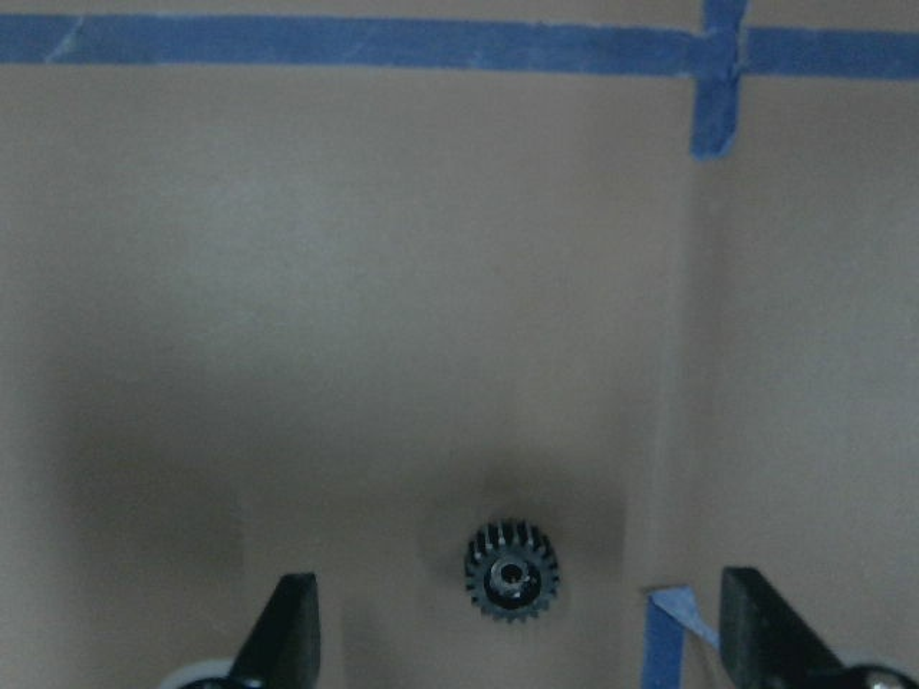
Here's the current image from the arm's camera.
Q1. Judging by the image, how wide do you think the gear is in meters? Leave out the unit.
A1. 0.021

